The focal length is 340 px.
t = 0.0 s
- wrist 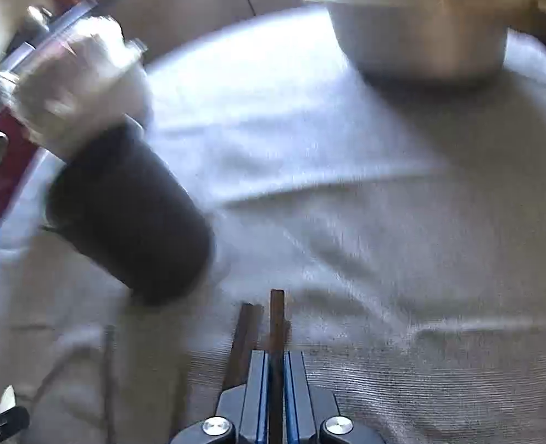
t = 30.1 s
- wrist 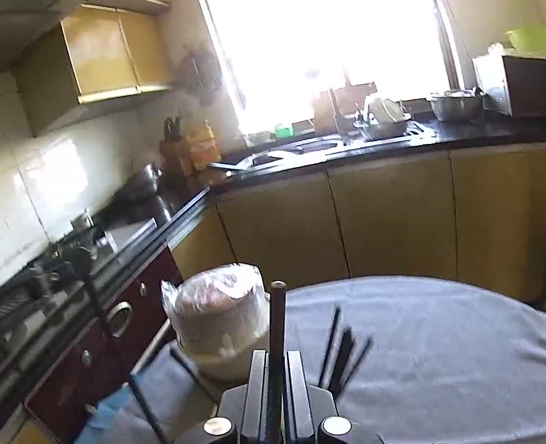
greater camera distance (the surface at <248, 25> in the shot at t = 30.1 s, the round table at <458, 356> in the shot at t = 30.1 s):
the surface at <248, 25> in the shot at t = 30.1 s
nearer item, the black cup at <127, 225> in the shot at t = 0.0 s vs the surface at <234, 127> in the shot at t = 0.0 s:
the black cup at <127, 225> in the shot at t = 0.0 s
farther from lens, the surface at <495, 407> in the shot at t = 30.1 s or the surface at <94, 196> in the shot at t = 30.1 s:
the surface at <94, 196> in the shot at t = 30.1 s
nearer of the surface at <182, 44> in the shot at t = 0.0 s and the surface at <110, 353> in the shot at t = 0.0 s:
the surface at <110, 353> in the shot at t = 0.0 s
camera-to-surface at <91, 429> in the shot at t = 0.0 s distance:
178 mm
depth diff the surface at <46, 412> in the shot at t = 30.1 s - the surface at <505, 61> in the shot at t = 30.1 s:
-519 mm
